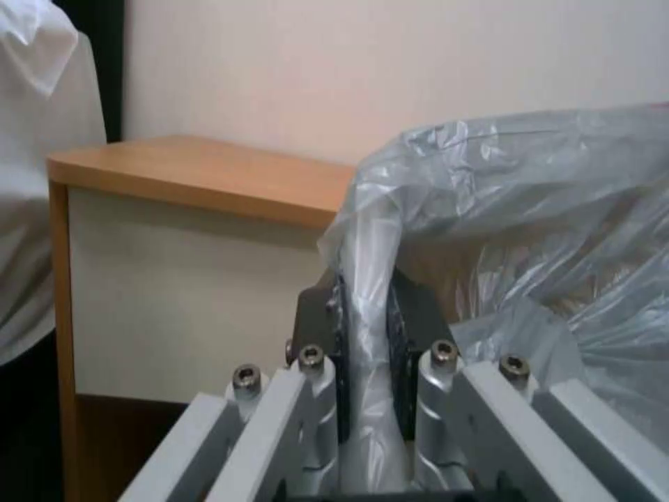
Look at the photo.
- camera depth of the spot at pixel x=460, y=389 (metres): 0.086
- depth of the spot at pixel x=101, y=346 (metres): 0.325
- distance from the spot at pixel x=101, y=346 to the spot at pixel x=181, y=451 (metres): 0.320
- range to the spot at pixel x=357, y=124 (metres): 0.624
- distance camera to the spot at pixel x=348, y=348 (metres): 0.115
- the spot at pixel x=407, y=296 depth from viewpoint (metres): 0.121
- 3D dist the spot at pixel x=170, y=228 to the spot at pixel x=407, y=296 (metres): 0.257
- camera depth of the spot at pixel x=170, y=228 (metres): 0.307
